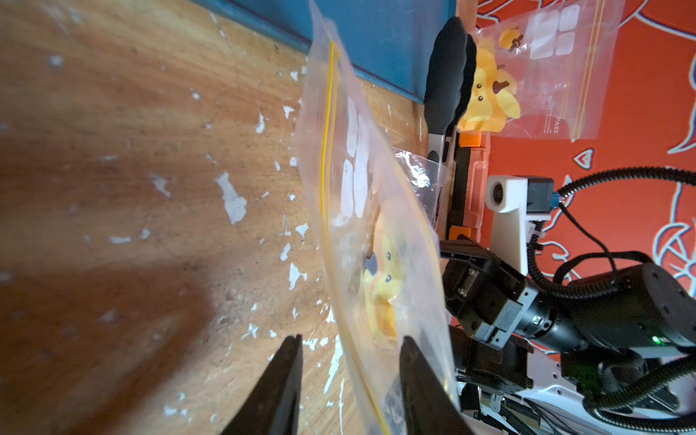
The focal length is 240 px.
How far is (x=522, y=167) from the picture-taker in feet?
2.054

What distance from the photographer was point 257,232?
0.109 meters

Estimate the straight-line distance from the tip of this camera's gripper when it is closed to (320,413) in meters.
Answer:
0.111

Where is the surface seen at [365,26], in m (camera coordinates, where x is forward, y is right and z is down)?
(0.159, 0.009, -0.112)

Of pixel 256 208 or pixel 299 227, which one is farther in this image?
pixel 299 227

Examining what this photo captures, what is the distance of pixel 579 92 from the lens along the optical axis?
14.25 inches

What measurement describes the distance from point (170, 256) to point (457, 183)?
1.714 feet

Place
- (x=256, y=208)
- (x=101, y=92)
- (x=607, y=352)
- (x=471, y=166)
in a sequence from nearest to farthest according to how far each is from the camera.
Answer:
(x=101, y=92)
(x=256, y=208)
(x=607, y=352)
(x=471, y=166)

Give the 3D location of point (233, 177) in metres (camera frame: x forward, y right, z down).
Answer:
(0.096, -0.047, -0.012)

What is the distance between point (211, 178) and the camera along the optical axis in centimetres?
8.9

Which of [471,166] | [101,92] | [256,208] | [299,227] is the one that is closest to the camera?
[101,92]

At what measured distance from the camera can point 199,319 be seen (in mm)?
91

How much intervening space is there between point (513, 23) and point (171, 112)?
502mm

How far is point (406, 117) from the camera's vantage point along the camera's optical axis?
25.3cm

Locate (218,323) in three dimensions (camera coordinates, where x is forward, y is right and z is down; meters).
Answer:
(0.097, -0.053, 0.042)

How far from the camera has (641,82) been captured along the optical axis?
503 mm

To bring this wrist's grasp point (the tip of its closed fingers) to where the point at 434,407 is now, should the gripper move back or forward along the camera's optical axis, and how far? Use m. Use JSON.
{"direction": "back", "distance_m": 0.032}

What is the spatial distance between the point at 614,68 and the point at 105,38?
2.676 ft

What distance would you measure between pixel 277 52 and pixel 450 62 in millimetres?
176

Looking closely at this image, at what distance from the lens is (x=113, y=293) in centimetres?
6.9

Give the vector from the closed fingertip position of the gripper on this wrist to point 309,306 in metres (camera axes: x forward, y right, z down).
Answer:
(0.051, -0.026, 0.003)

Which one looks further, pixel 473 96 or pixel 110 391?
pixel 473 96

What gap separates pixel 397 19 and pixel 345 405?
298 mm

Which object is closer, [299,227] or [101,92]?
[101,92]

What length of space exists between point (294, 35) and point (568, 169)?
0.715 meters

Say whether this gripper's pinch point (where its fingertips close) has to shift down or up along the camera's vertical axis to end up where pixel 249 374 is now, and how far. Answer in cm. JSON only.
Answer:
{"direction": "down", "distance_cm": 2.1}

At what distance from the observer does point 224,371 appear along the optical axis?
0.332 feet
